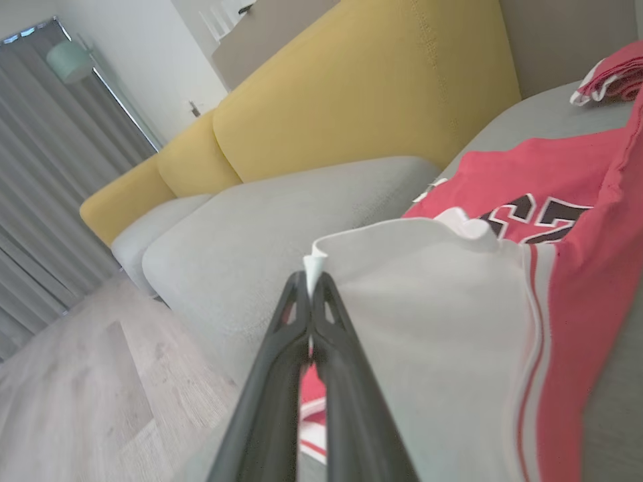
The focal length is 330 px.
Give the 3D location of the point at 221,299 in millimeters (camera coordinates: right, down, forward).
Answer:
(-178, 104, 570)

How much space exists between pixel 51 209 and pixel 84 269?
571mm

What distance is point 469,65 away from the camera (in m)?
0.657

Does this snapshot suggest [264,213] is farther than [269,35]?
No

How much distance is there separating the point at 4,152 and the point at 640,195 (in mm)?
3596

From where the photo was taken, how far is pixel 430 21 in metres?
0.609

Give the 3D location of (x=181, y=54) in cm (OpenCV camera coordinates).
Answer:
(-74.2, -99.3, 172.4)

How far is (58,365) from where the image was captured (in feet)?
5.684

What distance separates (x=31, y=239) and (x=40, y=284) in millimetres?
381

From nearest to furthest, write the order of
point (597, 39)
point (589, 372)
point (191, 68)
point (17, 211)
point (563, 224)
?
point (589, 372) < point (563, 224) < point (597, 39) < point (191, 68) < point (17, 211)

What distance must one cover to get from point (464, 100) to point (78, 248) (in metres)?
3.243

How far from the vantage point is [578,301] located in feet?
0.607

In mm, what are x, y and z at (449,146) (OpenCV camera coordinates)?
(270, -200, 709)

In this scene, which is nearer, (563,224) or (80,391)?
(563,224)

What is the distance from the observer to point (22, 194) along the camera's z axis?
252.0 cm

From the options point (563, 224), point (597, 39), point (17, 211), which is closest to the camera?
point (563, 224)

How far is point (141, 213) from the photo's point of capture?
233.7 cm

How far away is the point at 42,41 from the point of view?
2.555 metres

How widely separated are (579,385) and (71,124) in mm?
3578

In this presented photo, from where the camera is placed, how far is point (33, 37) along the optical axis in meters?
2.515

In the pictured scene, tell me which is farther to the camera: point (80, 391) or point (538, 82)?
point (80, 391)

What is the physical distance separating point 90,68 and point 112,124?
54.9 cm

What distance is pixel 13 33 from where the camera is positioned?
2.400 meters
